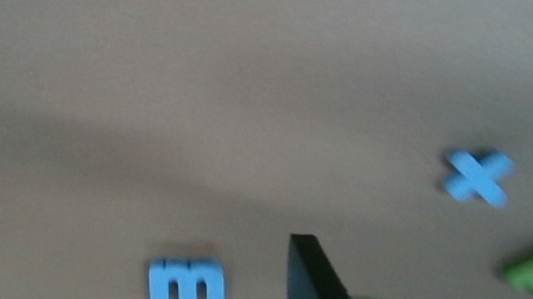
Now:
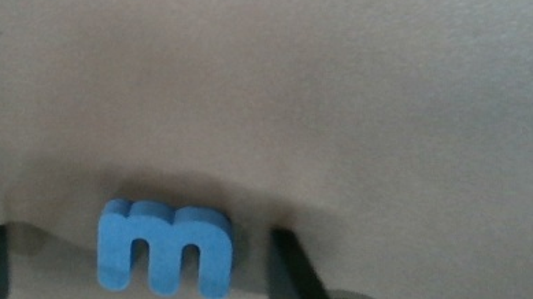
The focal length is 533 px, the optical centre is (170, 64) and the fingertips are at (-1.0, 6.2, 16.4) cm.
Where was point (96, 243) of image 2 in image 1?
[147, 285]
